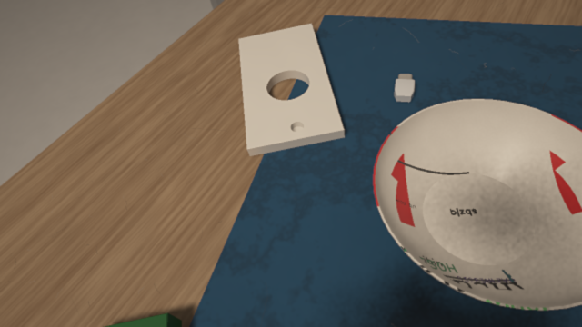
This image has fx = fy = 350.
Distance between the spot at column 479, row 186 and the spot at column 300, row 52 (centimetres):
19.0 centimeters
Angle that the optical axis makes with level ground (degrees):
53°
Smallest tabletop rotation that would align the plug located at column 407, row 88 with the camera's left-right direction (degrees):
76°
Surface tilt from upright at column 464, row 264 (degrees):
52°
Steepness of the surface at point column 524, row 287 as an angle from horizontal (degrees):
45°
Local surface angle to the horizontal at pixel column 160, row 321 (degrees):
0°
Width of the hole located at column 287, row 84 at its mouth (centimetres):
3.7 centimeters
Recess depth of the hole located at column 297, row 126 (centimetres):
0.6 centimeters
